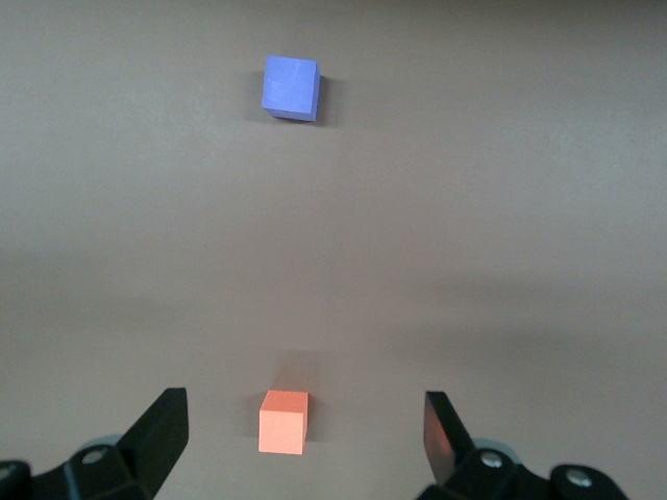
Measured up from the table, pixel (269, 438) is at 55 millimeters.
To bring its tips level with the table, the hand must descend 402 millimeters.
